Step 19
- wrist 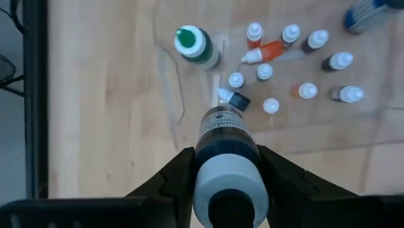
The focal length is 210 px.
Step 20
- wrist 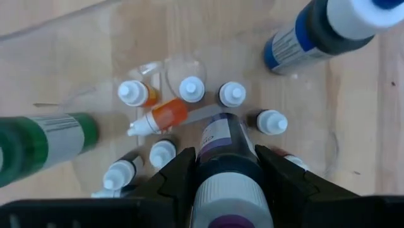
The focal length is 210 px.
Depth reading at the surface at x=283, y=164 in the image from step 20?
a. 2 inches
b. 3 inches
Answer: b.
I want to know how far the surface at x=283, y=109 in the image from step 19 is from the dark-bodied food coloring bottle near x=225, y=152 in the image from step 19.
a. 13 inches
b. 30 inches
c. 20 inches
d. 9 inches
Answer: d.
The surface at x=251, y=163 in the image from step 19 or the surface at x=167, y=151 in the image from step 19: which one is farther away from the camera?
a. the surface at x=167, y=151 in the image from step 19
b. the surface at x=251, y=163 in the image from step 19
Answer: a.
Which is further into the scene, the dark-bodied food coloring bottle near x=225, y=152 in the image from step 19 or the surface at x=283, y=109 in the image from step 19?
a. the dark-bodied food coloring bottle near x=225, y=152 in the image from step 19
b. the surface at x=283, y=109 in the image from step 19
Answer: b.
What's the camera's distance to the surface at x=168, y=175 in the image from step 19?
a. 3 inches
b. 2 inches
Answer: a.
